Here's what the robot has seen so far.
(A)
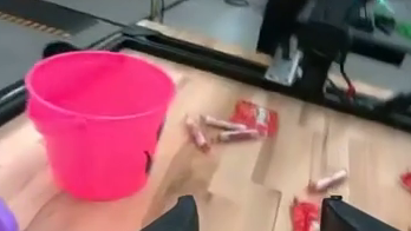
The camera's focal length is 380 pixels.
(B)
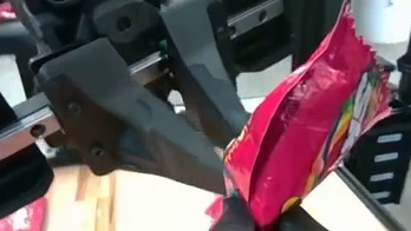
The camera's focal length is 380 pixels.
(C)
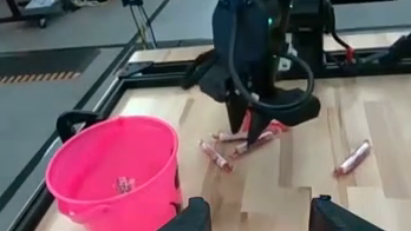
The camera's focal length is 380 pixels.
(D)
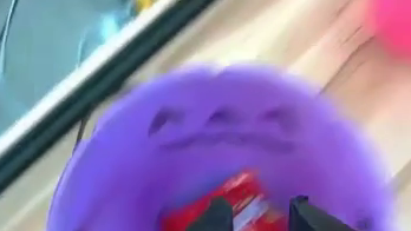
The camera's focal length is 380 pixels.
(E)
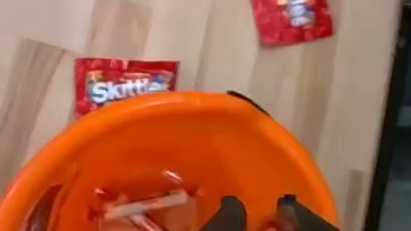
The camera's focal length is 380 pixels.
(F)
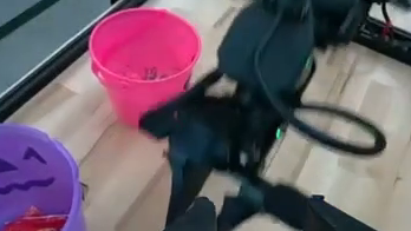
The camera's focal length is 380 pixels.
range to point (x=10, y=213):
0.46 m
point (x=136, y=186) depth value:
0.51 m
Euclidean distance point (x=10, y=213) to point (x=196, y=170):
0.25 m
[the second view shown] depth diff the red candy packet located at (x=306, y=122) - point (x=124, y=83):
-0.06 m
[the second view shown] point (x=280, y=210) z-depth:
0.09 m
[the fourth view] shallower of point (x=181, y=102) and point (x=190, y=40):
point (x=181, y=102)
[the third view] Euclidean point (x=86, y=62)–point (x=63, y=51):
0.42 m
